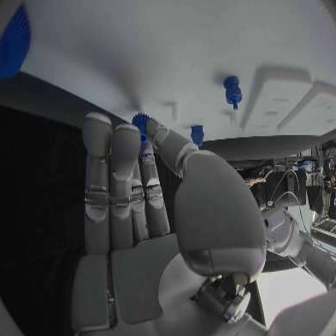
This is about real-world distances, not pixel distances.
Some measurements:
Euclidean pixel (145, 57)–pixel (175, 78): 3 cm.
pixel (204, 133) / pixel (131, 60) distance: 16 cm.
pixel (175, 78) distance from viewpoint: 8 cm.
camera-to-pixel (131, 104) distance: 12 cm.
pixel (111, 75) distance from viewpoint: 8 cm.
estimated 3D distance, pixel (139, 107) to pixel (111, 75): 5 cm.
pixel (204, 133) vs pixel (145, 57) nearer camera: Pixel (145, 57).
